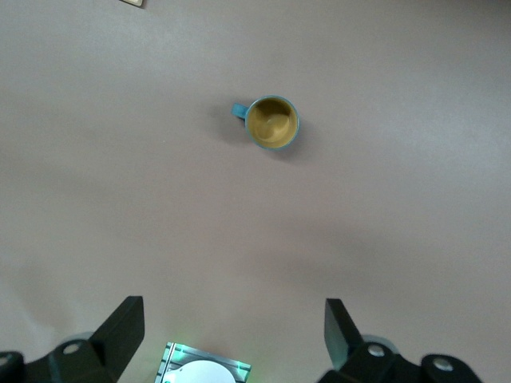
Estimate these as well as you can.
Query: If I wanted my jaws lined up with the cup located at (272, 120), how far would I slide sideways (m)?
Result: The arm's lateral step to align the jaws with the cup located at (272, 120) is 0.040 metres to the right.
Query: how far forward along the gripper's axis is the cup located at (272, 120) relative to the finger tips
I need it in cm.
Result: Only counting the approach direction, the cup located at (272, 120) is forward of the fingertip plane by 38.3 centimetres.
